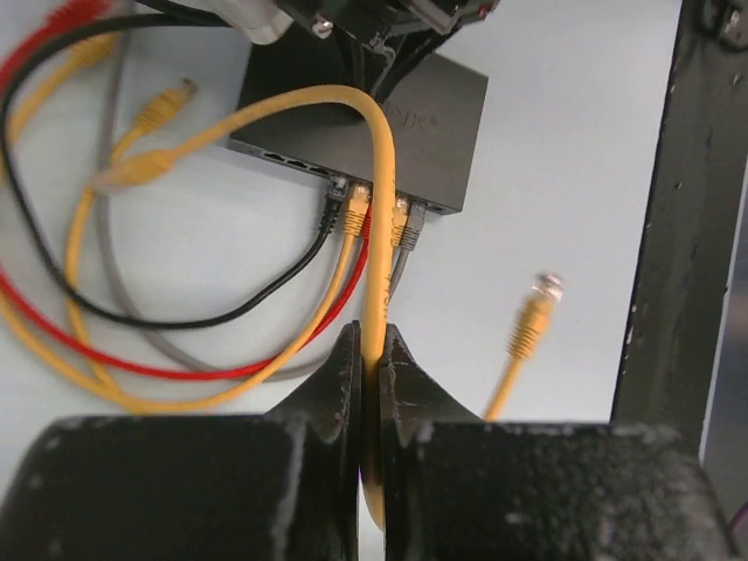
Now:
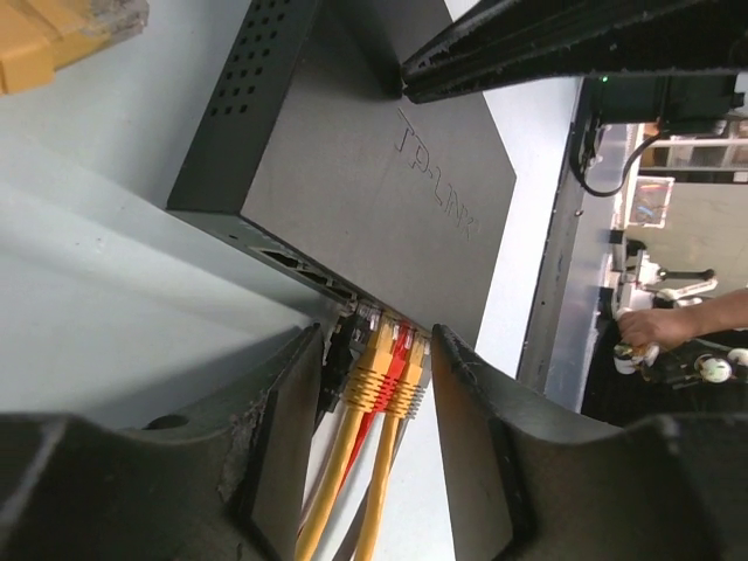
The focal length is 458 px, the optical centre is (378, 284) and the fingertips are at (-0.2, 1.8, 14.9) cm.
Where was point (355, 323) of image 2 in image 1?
[331, 185]
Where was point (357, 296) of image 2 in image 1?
[331, 172]
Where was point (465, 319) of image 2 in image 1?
[440, 184]
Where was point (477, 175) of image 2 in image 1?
[424, 92]
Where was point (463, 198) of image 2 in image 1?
[406, 105]
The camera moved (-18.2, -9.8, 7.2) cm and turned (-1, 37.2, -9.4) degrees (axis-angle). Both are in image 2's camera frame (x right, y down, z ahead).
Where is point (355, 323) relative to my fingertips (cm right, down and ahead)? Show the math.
In image 1: (331, 185)
Lens distortion: small
Without the rotation = (331, 185) rotated by (1, -37.2, 9.4) degrees = (-21, 102)
Shift in x = -21 - 355 = -376 px
Pixels from centre = -21 - 378 = -399 px
Depth = (focal length · move right - pixels from centre · move ahead) / shift = (458 · (-18.2) - (-399) · 7.2) / (-376) = (-8335.6 - (-2872.8)) / (-376) = -5462.8 / (-376) = 14.5 cm
Right of the camera = (x - centre x) · depth / focal length = (355 - 378) · 14.5 / 458 = -0.7 cm
Down from the camera = (y - centre y) · depth / focal length = (323 - 284) · 14.5 / 458 = 1.2 cm
From the fingertips = (right, down, depth) - fingertips = (-0.7, 1.2, 14.5) - (-0.2, 1.8, 14.9) = (-0.5, -0.6, -0.4) cm
Would closing now pinch that exact spot? yes
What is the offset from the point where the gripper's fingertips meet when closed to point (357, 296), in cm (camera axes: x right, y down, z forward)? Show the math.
In image 1: (331, 172)
Lens distortion: small
Without the rotation = (331, 172) rotated by (1, -37.2, 9.4) degrees = (-18, 85)
Shift in x = -18 - 357 = -375 px
Pixels from centre = -18 - 378 = -396 px
Depth = (focal length · move right - pixels from centre · move ahead) / shift = (458 · (-18.2) - (-396) · 7.2) / (-375) = (-8335.6 - (-2851.2)) / (-375) = -5484.4 / (-375) = 14.6 cm
Right of the camera = (x - centre x) · depth / focal length = (357 - 378) · 14.6 / 458 = -0.7 cm
Down from the camera = (y - centre y) · depth / focal length = (296 - 284) · 14.6 / 458 = 0.4 cm
From the fingertips = (right, down, depth) - fingertips = (-0.7, 0.4, 14.6) - (-0.2, 1.8, 14.9) = (-0.5, -1.4, -0.3) cm
Would closing now pinch that exact spot? maybe
